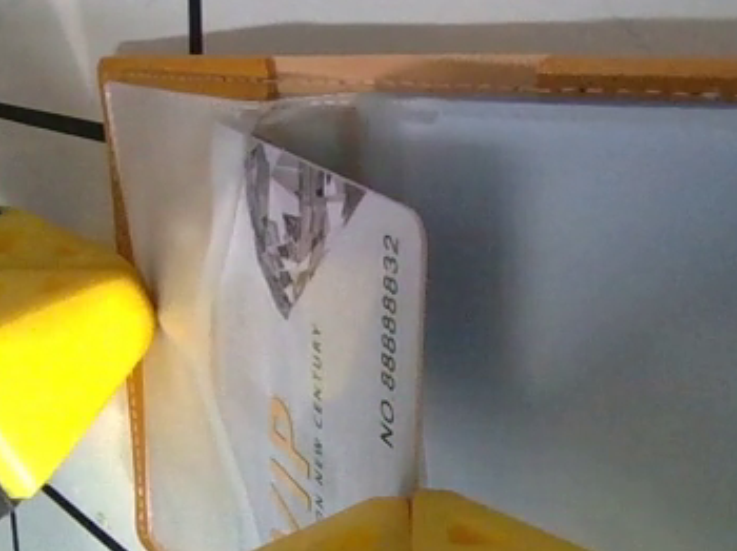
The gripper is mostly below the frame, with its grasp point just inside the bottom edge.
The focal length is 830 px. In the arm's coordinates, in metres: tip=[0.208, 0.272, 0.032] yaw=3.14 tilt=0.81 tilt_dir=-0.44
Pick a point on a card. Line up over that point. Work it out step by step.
Card: at (316, 354)
Going straight down, the gripper lands at: (502, 489)
Offset right in the picture ≈ -0.018 m
Offset up in the picture ≈ 0.018 m
Picture right, in the arm's axes = (cos(yaw), sin(yaw)) = (cos(3.14), sin(3.14)) = (-1.000, 0.002)
Picture up, in the arm's axes = (-sin(yaw), cos(yaw)) = (-0.002, -1.000)
Move = offset right × picture right + offset up × picture up = -0.018 × (-1.000, 0.002) + 0.018 × (-0.002, -1.000) = (0.018, -0.018) m
Target = tip + move = (0.208, 0.272) + (0.018, -0.018) = (0.226, 0.254) m
Length of the move = √(0.018² + (-0.018)²) = 0.025 m
Lined up before moving (within 0.02 m)? 0.025 ≥ 0.02, so no
